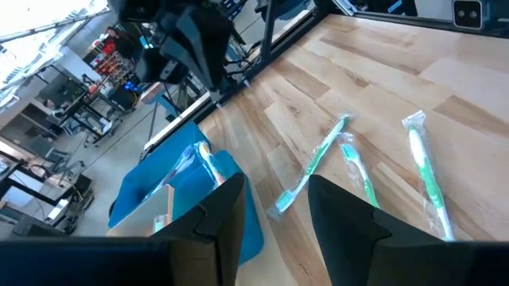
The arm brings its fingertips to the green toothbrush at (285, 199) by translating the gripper thirty-two millimetres right, one hundred fifty-three millimetres down and two hundred thirty-eight millimetres forward.
